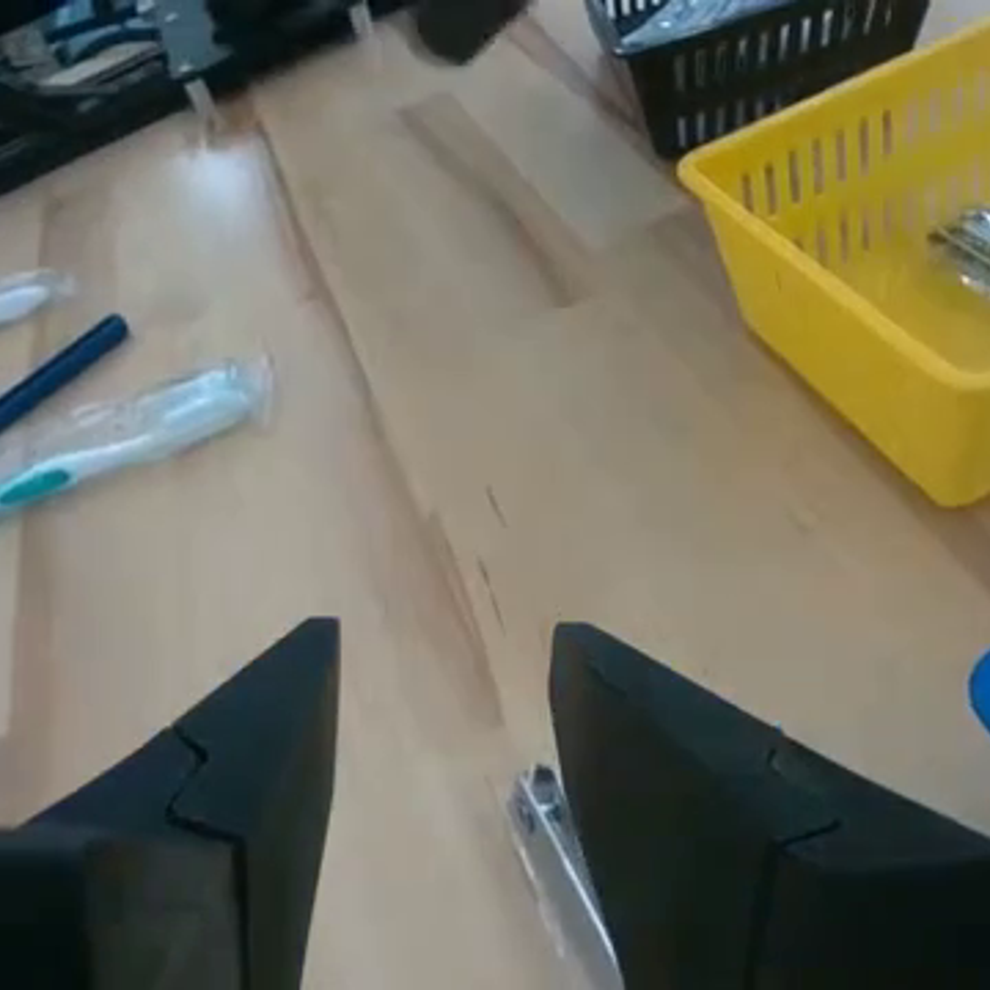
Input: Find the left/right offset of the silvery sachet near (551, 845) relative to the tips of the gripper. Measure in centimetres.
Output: right: 2.7 centimetres
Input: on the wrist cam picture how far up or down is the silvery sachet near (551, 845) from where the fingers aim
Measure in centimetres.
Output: down: 8.2 centimetres
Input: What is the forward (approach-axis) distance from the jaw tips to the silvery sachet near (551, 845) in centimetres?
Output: about 5.8 centimetres
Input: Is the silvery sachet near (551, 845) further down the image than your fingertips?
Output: yes
